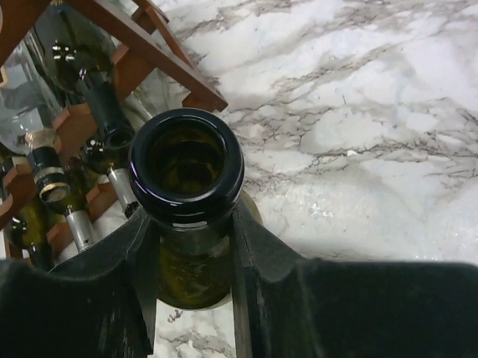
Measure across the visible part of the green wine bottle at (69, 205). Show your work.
Physical size ~ 5.4 cm
Edges: (50, 209), (86, 202)
Size in the image = sqrt((86 - 50)**2 + (209 - 202)**2) = 37 px
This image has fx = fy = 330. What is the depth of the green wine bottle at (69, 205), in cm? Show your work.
Distance from the camera = focal length * physical size / size in the image = 330 * 5.4 / 37 = 48.2 cm
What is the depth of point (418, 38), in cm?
30.9
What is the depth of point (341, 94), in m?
0.335
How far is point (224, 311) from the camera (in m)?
0.343
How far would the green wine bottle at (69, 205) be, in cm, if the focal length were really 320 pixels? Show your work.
Distance from the camera = focal length * physical size / size in the image = 320 * 5.4 / 37 = 46.7 cm
